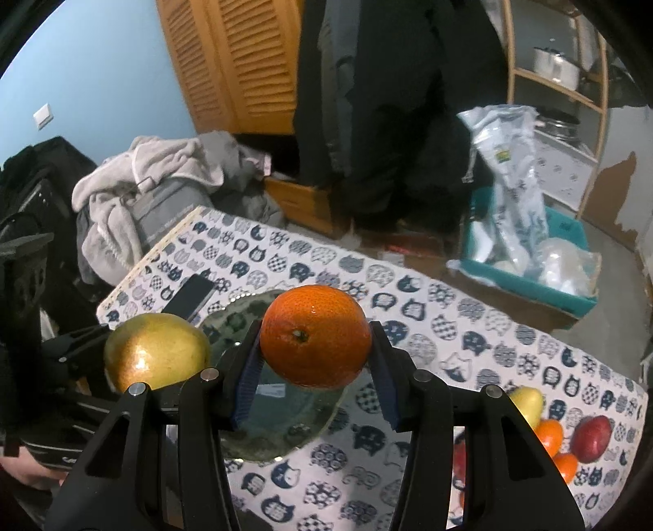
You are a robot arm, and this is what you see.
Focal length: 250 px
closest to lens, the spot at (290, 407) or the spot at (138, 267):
the spot at (290, 407)
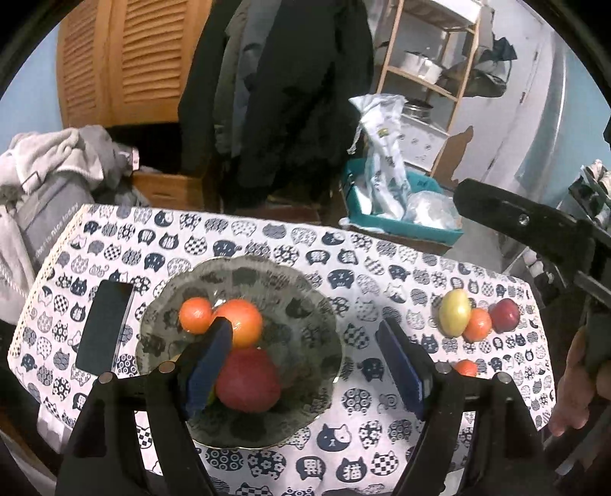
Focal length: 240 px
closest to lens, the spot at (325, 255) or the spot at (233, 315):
the spot at (233, 315)
